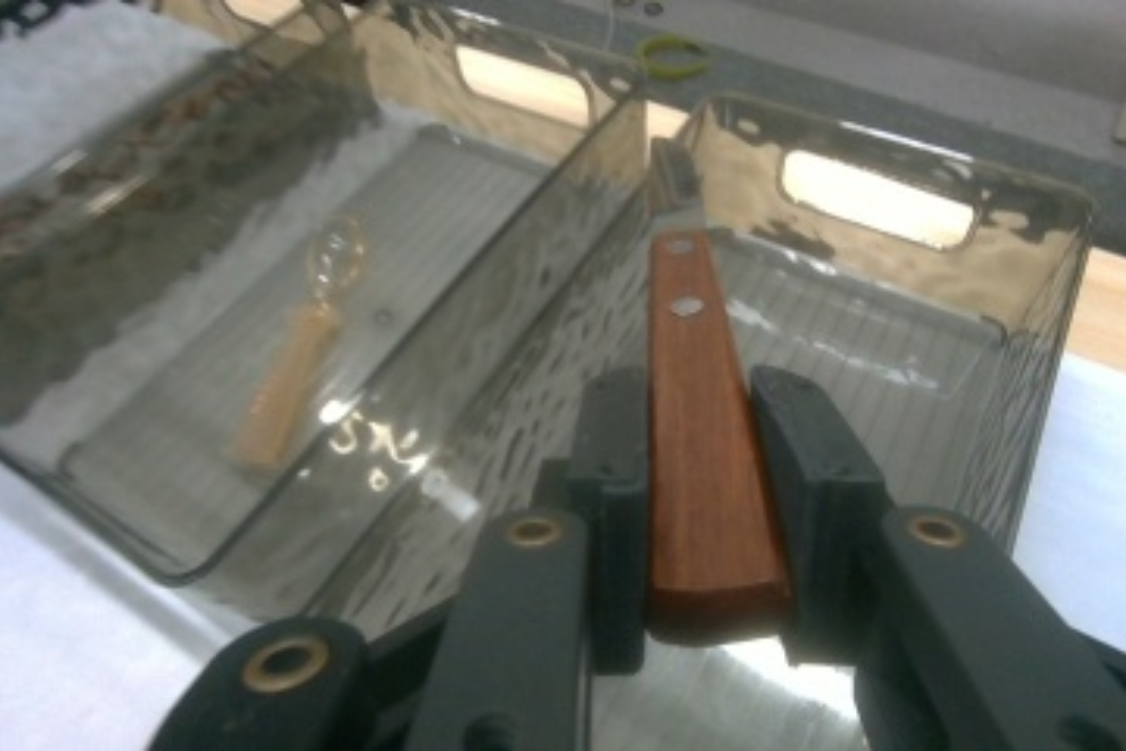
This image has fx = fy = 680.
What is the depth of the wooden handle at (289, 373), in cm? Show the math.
Real size ≈ 7.7 cm
Edge pixels: (252, 468), (317, 306)
Apparent size = √((317 - 252)² + (468 - 306)²) = 175 px
Depth = focal length × real size / apparent size = 680 × 7.7 / 175 = 29.9 cm
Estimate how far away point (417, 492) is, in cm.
19.7
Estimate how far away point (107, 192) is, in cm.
28.9
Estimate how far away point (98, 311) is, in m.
0.304
